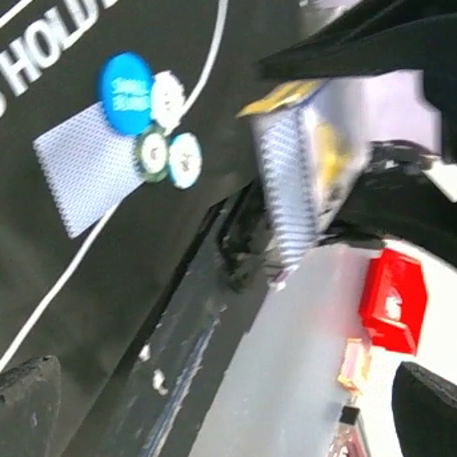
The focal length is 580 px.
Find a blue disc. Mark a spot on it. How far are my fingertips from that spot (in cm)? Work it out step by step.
Where the fingertips would meet: at (222, 367), depth ≈ 14.9 cm
Blue disc: at (127, 73), depth ≈ 36.4 cm
Ahead = object depth − fingertip depth = 36.4 − 14.9 = 21.5 cm
Right of the fingertips ≈ -6.4 cm
Down from the fingertips ≈ -16.0 cm
Total distance = √(ahead² + right² + down²) = √(21.5² + (-6.4)² + (-16.0)²) = 27.6 cm
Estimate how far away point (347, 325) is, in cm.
88.8
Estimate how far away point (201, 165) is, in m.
0.462
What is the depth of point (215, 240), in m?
0.504
